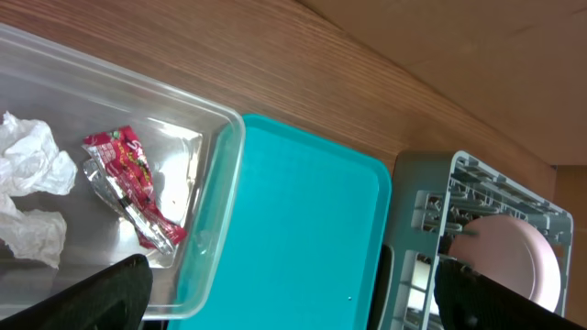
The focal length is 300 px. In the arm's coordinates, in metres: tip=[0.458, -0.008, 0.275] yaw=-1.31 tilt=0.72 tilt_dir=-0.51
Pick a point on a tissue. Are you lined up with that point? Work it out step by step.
Tissue: at (38, 168)
Where the gripper would land if lowered vertically: (163, 201)
Gap right in the picture ≈ -0.107 m
Gap up in the picture ≈ 0.035 m
Picture right, in the arm's axes = (cos(yaw), sin(yaw)) = (cos(-1.31), sin(-1.31)) = (0.258, -0.966)
Picture up, in the arm's axes = (-sin(yaw), cos(yaw)) = (0.966, 0.258)
Move = gap right × picture right + gap up × picture up = -0.107 × (0.258, -0.966) + 0.035 × (0.966, 0.258) = (0.006, 0.112) m
Target = tip + move = (0.458, -0.008) + (0.006, 0.112) = (0.464, 0.104) m
Length of the move = √(0.006² + 0.112²) = 0.112 m
Lined up (within 0.02 m)? 0.112 ≥ 0.02, so no
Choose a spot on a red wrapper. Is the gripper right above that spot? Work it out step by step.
Red wrapper: at (115, 147)
Where the gripper would land if lowered vertically: (163, 201)
Gap right in the picture ≈ -0.048 m
Gap up in the picture ≈ 0.056 m
Picture right, in the arm's axes = (cos(yaw), sin(yaw)) = (cos(-1.31), sin(-1.31)) = (0.258, -0.966)
Picture up, in the arm's axes = (-sin(yaw), cos(yaw)) = (0.966, 0.258)
Move = gap right × picture right + gap up × picture up = -0.048 × (0.258, -0.966) + 0.056 × (0.966, 0.258) = (0.042, 0.061) m
Target = tip + move = (0.458, -0.008) + (0.042, 0.061) = (0.500, 0.053) m
Length of the move = √(0.042² + 0.061²) = 0.074 m
Lined up (within 0.02 m)? 0.074 ≥ 0.02, so no
